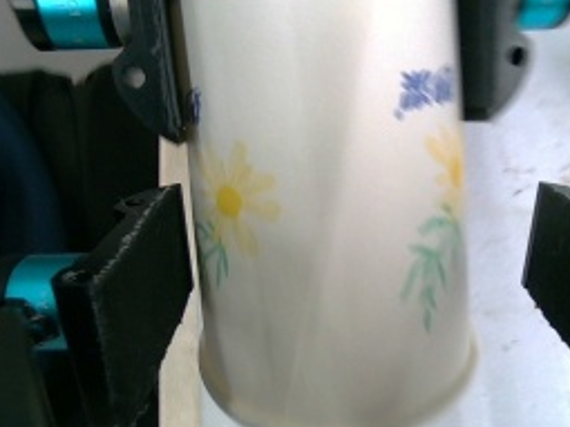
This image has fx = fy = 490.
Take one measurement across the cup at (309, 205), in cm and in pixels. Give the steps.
True span: about 5.0 cm
Edge pixels: (194, 211), (464, 197)
Apparent span = sqrt((464 - 194)^2 + (211 - 197)^2) = 270 px
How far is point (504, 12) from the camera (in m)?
0.094
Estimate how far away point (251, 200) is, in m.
0.074
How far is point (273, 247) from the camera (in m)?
0.075
